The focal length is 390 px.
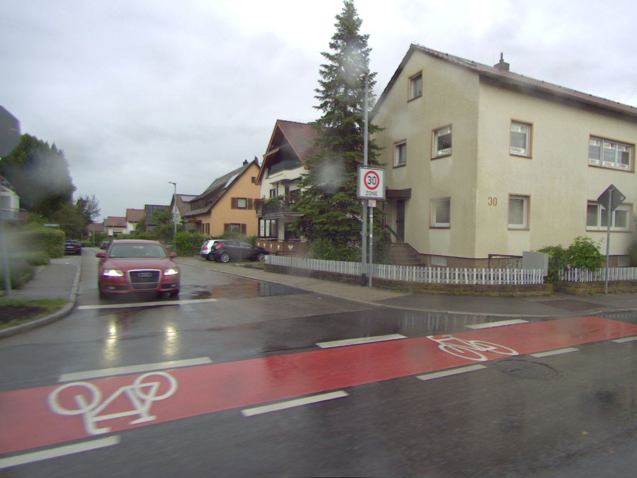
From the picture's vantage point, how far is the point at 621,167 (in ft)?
59.7

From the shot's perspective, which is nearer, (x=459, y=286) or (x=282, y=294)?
(x=459, y=286)

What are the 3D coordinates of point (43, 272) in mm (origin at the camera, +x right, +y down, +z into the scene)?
(-9852, 1157, 14685)

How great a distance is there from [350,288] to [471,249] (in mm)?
6071

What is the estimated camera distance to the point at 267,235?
32200mm

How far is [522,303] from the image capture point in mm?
8403

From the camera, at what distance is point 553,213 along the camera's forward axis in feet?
53.2

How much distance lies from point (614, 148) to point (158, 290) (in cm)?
2151

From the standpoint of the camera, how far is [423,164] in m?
16.9

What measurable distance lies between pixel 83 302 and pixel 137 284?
4.35ft

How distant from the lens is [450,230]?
1531 centimetres

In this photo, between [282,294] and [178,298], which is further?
[282,294]

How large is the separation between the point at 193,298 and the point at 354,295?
3884 mm

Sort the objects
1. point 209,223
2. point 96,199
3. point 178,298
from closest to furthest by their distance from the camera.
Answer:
point 178,298
point 209,223
point 96,199

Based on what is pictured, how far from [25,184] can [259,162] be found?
106 ft

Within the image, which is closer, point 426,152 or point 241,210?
point 426,152

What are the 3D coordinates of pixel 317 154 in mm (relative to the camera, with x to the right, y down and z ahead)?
(-35, -3433, 16685)

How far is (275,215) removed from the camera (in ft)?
106

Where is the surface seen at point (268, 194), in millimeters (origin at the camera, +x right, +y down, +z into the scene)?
(-3592, -3019, 28378)

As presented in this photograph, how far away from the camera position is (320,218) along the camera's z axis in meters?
16.6

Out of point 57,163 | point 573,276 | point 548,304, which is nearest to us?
point 548,304

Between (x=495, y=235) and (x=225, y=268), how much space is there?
1177 centimetres

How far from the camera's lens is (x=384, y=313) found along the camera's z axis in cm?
1096
